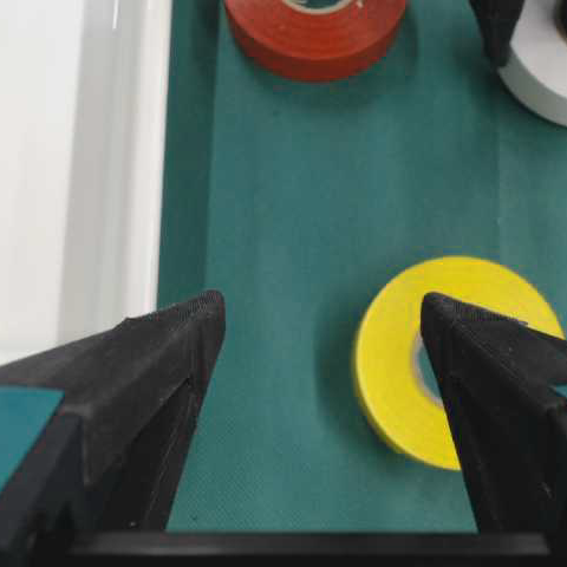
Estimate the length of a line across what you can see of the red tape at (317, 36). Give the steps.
True size ≈ 6.0 cm
Edges: (238, 40), (391, 40)
Size in the image = 391 − 238 = 153 px
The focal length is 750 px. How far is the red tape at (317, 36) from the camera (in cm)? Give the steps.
Depth = focal length × true size / size in the image = 750 × 6.0 / 153 = 29.4 cm
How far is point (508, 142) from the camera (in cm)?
29.8
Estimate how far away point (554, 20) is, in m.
0.288
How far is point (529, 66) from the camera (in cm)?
28.5
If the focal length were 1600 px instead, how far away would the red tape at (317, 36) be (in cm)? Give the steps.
Depth = focal length × true size / size in the image = 1600 × 6.0 / 153 = 62.7 cm
